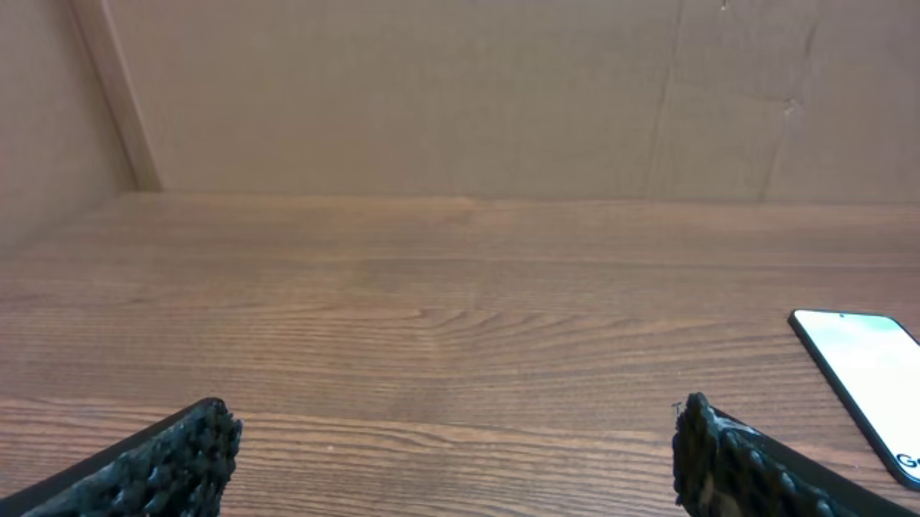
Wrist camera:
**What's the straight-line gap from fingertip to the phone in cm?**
38.8

